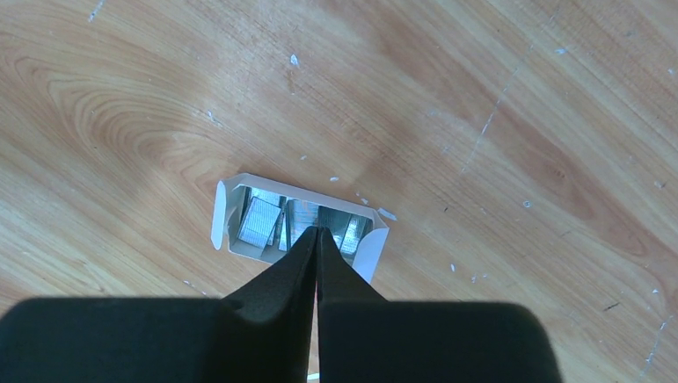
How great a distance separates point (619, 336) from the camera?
0.17 metres

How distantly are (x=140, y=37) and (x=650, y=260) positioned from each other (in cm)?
21.6

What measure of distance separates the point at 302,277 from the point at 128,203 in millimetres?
116

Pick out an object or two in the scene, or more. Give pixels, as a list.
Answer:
- small white box (299, 225)

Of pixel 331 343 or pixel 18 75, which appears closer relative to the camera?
pixel 331 343

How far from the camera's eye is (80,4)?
0.13 m

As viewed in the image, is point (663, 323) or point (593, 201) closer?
point (593, 201)

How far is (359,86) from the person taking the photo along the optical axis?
0.14 metres

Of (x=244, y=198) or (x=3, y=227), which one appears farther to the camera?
(x=3, y=227)

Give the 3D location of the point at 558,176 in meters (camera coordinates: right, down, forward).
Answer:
(0.082, -0.006, 0.142)

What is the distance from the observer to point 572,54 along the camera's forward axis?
0.12 m

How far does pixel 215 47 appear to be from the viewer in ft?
0.44

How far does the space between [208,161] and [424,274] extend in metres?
0.10

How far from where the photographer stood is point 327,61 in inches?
5.22

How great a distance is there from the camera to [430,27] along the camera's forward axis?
0.408 ft

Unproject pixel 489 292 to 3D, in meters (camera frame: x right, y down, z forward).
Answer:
(0.066, 0.045, 0.168)

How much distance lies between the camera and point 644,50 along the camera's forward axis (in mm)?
121

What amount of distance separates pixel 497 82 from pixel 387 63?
0.04m
